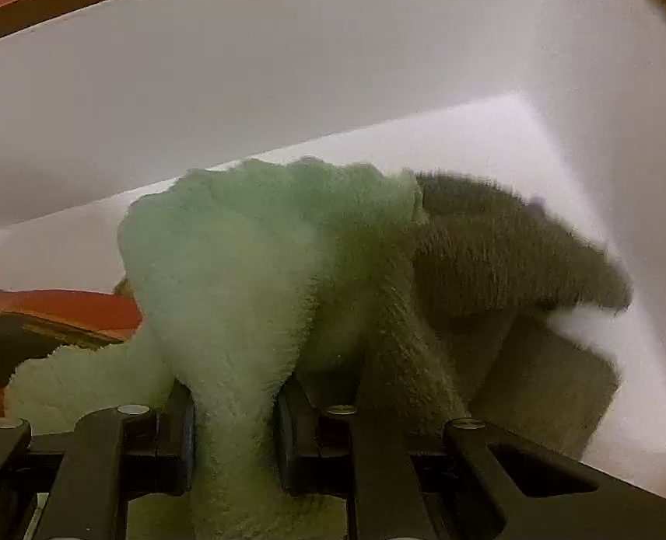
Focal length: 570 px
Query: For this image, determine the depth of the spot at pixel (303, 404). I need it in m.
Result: ~0.109 metres.
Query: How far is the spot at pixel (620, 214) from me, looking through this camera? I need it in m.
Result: ~0.220 metres.
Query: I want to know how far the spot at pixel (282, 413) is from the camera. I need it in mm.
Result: ~109 millimetres.
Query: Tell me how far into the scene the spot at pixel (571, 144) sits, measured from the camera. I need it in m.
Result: ~0.243 metres.
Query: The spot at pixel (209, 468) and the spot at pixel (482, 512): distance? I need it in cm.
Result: ~6.2 centimetres.
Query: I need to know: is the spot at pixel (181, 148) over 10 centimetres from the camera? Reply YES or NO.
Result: YES.
